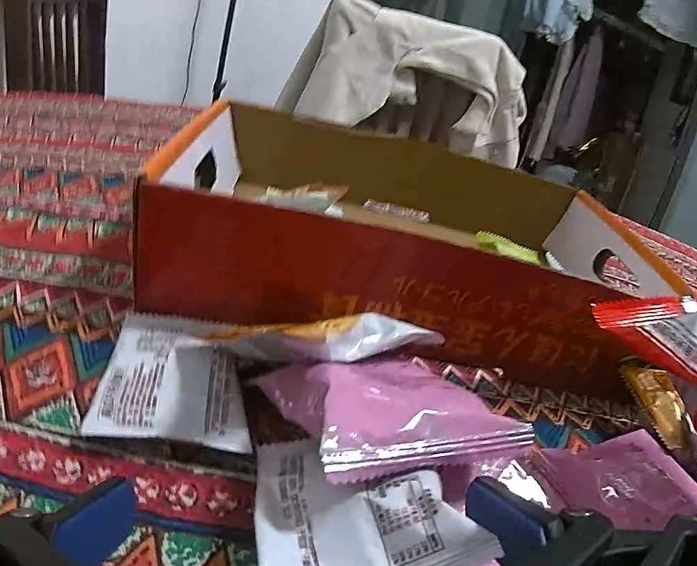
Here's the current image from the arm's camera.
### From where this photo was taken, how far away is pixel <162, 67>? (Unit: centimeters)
approx. 145.3 cm

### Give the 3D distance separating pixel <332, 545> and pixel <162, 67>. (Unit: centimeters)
approx. 162.6 cm

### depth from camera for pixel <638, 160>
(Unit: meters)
approx. 3.475 m

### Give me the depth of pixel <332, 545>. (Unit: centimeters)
approx. 12.3 cm

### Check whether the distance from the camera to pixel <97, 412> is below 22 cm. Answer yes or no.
yes

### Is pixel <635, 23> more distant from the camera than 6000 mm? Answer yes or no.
no

